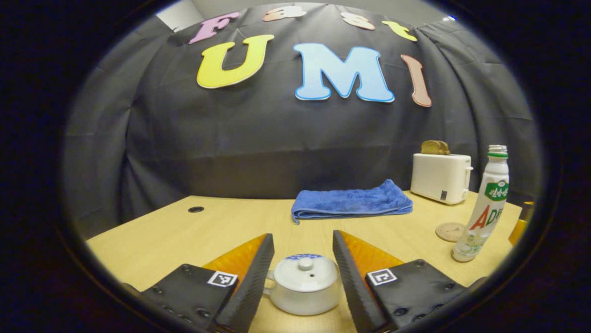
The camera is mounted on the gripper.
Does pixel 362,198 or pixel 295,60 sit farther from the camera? pixel 295,60
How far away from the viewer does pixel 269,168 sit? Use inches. 21.5
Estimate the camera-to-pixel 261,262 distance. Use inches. 3.7
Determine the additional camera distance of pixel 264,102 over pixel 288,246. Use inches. 9.5
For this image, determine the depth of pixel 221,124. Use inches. 20.6
